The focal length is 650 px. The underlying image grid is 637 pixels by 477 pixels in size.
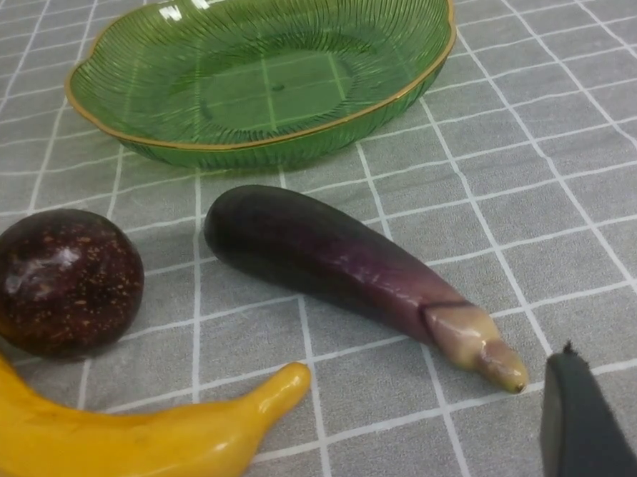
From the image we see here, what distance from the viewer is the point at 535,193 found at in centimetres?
32.3

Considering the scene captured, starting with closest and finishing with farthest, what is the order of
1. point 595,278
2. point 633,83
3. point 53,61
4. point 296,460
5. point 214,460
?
1. point 214,460
2. point 296,460
3. point 595,278
4. point 633,83
5. point 53,61

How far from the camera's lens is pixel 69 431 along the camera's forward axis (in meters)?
0.229

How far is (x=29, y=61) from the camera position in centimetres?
55.8

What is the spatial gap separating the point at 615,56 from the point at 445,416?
28.6 cm

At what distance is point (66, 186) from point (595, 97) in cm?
32.1

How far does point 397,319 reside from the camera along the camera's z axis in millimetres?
254

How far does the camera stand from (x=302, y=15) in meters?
0.502

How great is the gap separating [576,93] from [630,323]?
0.593 feet

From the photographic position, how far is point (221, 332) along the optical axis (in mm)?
296

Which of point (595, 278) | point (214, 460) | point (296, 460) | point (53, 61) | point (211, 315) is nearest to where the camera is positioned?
point (214, 460)

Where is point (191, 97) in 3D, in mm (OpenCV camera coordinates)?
(-88, -98, 466)

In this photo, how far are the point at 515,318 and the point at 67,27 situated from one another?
0.499m

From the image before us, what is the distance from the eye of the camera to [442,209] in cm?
32.8

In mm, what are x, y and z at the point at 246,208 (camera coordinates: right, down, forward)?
(-33, -14, 301)

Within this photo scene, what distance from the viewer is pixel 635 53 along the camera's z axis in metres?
0.404

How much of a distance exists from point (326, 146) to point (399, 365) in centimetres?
14.6

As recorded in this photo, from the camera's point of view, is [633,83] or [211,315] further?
[633,83]

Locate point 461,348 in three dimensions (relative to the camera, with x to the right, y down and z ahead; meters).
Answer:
(0.054, 0.041, 0.239)

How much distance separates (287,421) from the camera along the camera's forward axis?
254 millimetres

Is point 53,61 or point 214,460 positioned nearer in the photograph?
point 214,460

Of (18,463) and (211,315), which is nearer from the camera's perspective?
(18,463)
